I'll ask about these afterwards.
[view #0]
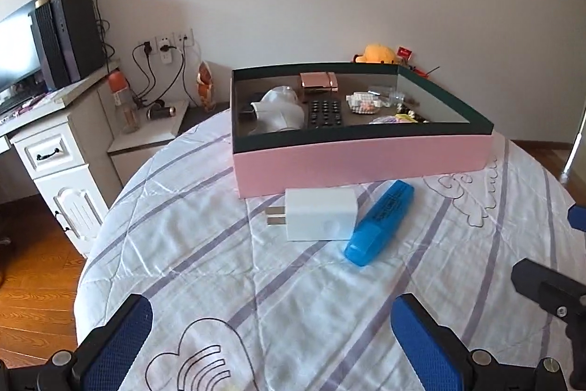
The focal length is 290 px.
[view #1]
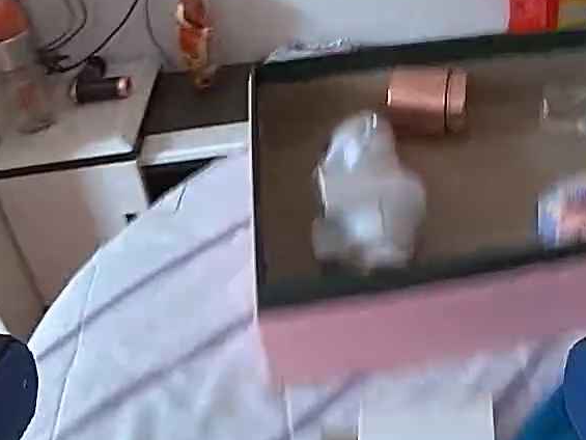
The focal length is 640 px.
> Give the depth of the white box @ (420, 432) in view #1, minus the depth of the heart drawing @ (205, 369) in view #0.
6.6 centimetres
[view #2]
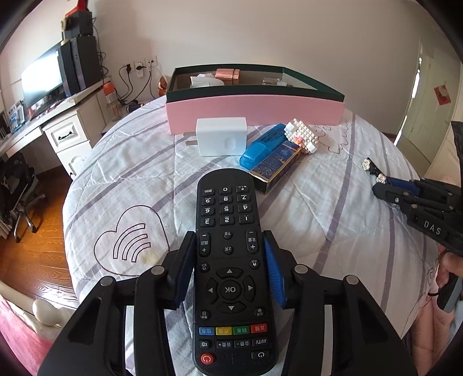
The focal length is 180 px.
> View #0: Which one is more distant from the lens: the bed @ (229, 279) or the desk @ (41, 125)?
the desk
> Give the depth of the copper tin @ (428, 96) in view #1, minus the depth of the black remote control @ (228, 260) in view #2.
31.5 centimetres
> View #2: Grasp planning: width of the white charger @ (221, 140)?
4.8 centimetres
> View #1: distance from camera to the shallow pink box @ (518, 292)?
25.7 centimetres
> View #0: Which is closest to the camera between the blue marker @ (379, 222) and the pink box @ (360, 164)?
the blue marker
